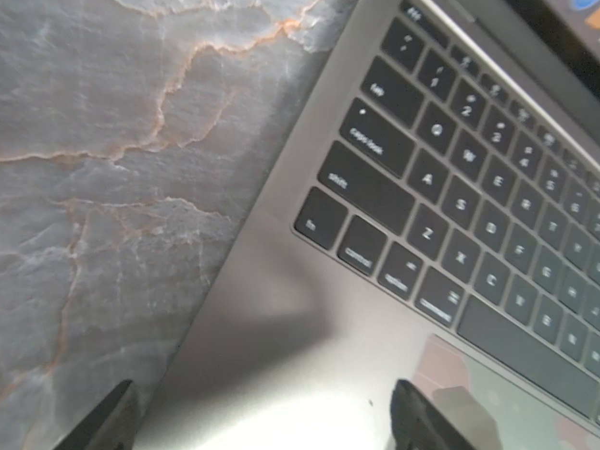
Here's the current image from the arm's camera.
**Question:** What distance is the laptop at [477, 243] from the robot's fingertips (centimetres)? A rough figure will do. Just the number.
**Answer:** 11

